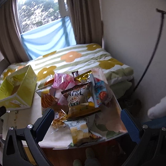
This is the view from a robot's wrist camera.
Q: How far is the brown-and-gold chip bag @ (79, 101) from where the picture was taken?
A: ~8.4 inches
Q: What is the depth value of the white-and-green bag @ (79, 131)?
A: ~7.0 inches
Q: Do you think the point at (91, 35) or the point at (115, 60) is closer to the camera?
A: The point at (115, 60)
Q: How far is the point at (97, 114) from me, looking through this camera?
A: ~10.1 inches
